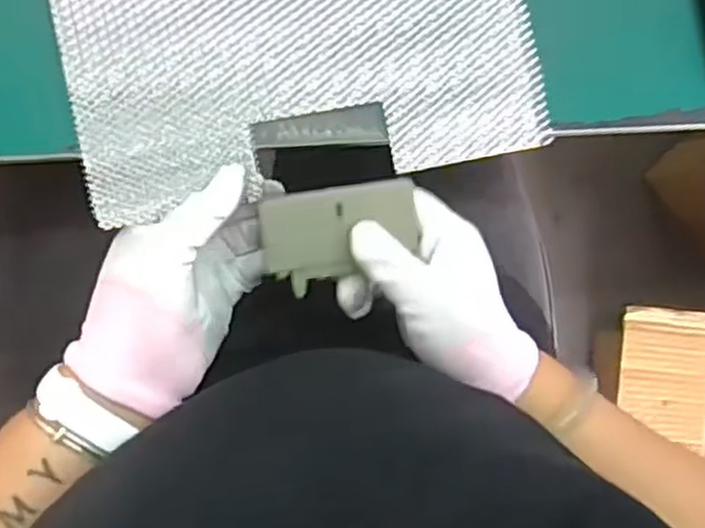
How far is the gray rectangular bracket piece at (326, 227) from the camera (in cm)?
42.5
